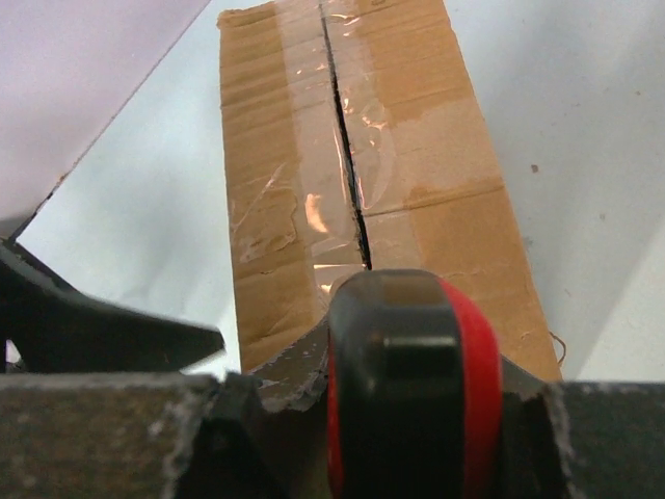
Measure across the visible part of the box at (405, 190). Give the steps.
Real size: about 13.5 cm
Endpoints: (229, 203), (503, 183)
Size in the image = sqrt((503 - 229)^2 + (203 - 183)^2) = 275 px
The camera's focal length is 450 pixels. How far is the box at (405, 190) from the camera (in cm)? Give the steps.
Distance from the camera = focal length * real size / size in the image = 450 * 13.5 / 275 = 22.1 cm
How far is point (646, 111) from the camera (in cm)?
42.3
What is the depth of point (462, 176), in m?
0.205
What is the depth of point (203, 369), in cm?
41.5
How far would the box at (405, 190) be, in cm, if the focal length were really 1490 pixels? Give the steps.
Distance from the camera = focal length * real size / size in the image = 1490 * 13.5 / 275 = 73.1 cm
